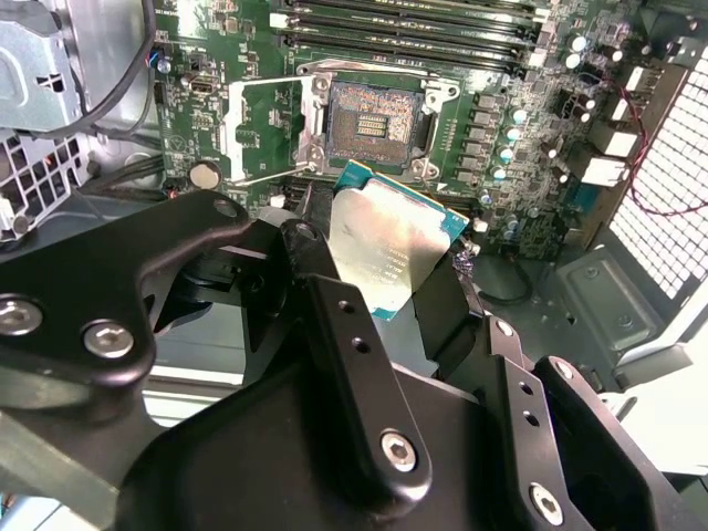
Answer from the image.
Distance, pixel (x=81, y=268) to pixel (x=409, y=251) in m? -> About 0.097 metres, straight-line.
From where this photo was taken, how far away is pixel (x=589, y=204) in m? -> I'd estimate 0.308 metres.
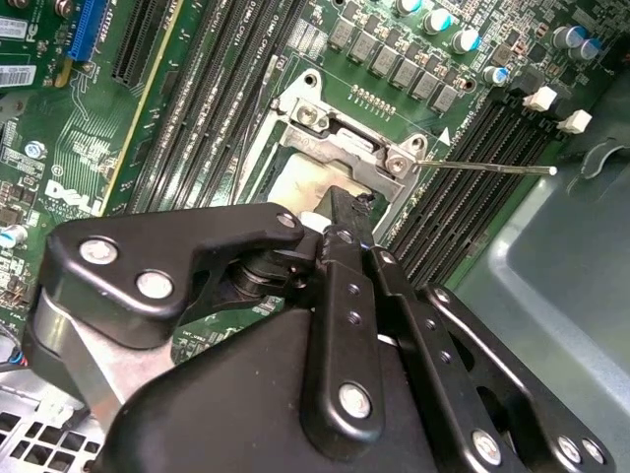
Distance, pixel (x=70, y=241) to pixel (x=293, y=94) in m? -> About 0.122 metres, straight-line.
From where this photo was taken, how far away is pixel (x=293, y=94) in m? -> I'd estimate 0.165 metres.
